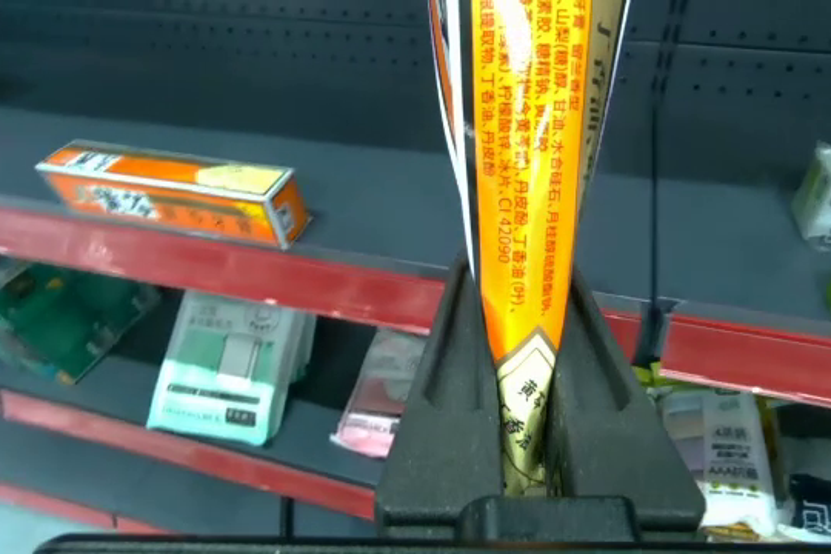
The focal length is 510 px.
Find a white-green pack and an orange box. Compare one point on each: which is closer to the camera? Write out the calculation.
White-green pack: pixel (239, 354), depth ≈ 71.6 cm
Orange box: pixel (220, 199), depth ≈ 34.1 cm
Depths: 34.1 < 71.6
Closer: orange box
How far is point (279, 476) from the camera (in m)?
0.69
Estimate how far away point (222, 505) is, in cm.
101.3
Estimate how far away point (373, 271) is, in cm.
34.7
